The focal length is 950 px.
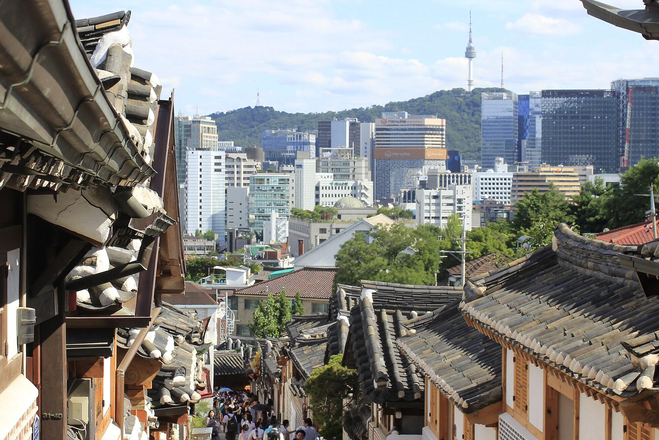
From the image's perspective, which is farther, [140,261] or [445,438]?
[445,438]

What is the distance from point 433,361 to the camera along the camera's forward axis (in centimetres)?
1787

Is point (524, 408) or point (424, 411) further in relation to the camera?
point (424, 411)

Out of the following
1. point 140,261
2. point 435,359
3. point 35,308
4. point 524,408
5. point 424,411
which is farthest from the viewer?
point 424,411

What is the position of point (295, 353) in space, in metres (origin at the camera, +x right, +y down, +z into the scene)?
(-1.28, 5.10, 36.84)

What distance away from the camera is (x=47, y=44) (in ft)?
6.63

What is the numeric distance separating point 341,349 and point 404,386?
21.9 feet

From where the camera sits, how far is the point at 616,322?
11.0 m

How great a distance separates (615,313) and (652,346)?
6.97ft

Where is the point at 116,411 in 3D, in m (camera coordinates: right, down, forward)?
(-2.75, 2.46, 12.41)

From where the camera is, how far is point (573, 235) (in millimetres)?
14945

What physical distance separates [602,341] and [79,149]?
811 centimetres

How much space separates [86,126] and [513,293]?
495 inches

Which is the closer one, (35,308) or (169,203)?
(35,308)

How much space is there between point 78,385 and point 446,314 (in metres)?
12.1

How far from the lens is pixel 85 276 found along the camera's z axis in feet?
27.4

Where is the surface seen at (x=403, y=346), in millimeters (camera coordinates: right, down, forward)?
(1528, 2594, 19686)

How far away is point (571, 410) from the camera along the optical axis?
1275 centimetres

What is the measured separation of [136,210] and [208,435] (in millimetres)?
26860

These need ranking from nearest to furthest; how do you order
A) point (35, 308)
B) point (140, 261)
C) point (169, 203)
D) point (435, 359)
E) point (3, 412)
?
1. point (3, 412)
2. point (35, 308)
3. point (140, 261)
4. point (169, 203)
5. point (435, 359)

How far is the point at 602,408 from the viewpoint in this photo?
11.2 meters

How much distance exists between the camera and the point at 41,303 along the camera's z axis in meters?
7.45

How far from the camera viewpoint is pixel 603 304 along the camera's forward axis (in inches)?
473
